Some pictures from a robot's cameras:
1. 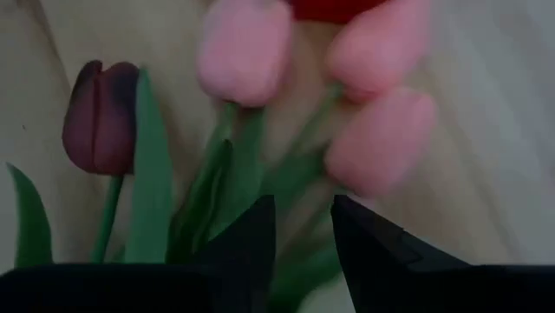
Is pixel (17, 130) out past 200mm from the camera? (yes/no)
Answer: no
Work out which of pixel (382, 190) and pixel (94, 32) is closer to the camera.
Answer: Pixel (382, 190).
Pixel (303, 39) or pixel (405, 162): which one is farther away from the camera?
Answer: It would be pixel (303, 39).
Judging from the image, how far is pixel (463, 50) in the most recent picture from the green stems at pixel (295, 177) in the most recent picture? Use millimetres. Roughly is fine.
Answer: 106mm
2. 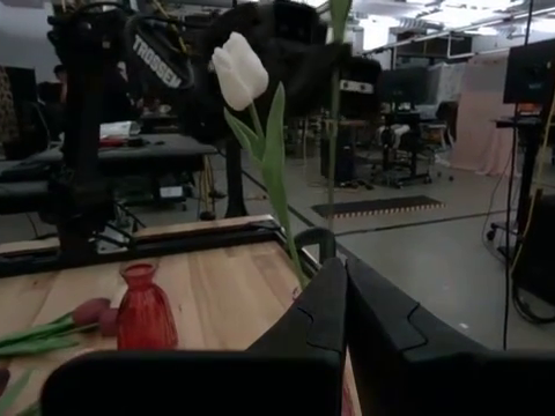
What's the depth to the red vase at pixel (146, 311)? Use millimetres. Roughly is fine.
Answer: The depth is 414mm.
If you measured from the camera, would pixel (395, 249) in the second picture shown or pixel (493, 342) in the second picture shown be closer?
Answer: Pixel (493, 342) in the second picture shown is closest.
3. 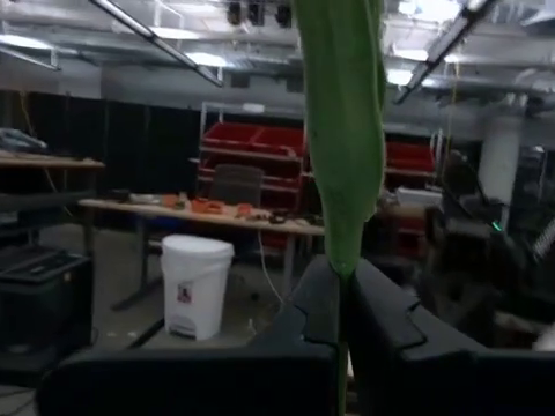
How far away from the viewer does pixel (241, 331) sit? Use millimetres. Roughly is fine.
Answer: About 2613mm.
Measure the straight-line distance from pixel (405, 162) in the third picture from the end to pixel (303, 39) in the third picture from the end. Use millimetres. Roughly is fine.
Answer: The distance is about 74mm.
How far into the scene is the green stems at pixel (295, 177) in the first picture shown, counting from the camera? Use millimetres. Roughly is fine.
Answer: Roughly 126mm.
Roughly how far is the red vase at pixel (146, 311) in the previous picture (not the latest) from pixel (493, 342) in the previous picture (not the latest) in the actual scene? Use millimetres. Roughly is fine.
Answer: About 1734mm.
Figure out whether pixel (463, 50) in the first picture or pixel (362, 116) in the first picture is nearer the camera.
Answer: The nearer one is pixel (362, 116) in the first picture.
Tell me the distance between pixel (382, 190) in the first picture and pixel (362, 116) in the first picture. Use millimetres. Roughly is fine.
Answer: Roughly 30mm in a straight line.
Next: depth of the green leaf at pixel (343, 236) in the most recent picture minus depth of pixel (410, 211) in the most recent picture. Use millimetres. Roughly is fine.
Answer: Estimated -2434mm.
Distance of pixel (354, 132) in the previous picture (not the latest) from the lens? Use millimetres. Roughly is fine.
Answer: It's roughly 4468mm from the lens.
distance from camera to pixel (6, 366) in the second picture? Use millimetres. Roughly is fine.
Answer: Roughly 433mm from the viewpoint.
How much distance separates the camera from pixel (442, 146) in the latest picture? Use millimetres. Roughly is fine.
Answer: Looks like 4078mm.
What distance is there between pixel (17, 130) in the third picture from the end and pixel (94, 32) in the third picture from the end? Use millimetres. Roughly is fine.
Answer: Best guess: 55mm.
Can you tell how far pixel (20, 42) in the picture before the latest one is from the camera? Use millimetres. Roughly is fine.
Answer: Its depth is about 4908mm.
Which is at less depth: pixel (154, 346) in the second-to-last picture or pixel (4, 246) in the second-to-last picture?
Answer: Pixel (154, 346) in the second-to-last picture is closer to the camera.
